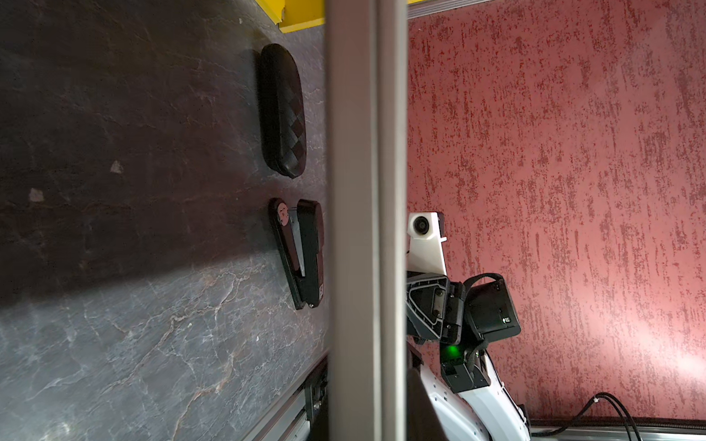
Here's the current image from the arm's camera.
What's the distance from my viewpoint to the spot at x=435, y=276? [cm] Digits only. 33.3
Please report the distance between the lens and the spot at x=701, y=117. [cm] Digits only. 63.7
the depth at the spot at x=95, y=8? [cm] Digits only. 21.7
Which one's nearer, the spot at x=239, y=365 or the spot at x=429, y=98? spot at x=239, y=365
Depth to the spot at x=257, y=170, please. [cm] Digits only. 38.4
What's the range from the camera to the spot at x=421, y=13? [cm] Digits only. 81.5
